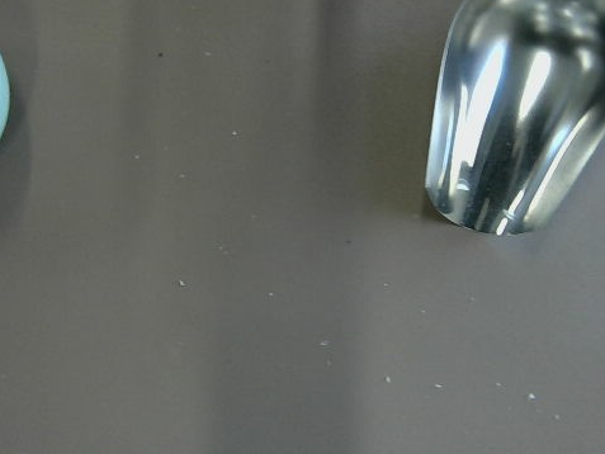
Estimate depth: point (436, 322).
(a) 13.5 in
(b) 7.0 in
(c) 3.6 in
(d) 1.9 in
a
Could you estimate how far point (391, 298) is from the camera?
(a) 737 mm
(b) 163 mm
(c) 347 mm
c
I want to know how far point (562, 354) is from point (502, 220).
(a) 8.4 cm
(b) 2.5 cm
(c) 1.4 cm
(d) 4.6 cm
a
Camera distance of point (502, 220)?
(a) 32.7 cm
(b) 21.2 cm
a
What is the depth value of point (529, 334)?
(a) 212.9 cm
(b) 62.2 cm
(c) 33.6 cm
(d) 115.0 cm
c
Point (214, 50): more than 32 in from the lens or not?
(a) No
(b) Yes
a
